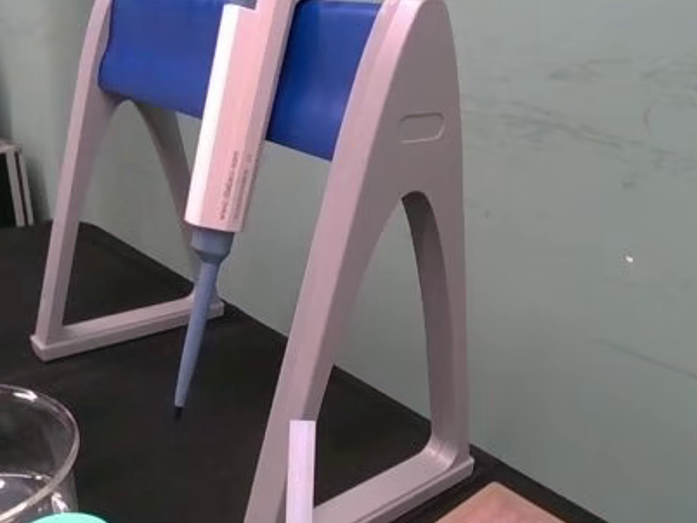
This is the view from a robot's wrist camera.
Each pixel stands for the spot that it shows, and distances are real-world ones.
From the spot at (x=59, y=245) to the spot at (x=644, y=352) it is 52.1cm.
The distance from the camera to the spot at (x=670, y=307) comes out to 62.3cm.
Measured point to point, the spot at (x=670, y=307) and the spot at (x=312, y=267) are 44.4cm apart.
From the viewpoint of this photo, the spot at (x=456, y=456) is 40.8cm away.
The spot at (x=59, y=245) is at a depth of 49.5cm.
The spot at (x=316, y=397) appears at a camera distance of 30.4cm.
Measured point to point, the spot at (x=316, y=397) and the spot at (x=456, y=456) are 14.2cm apart.
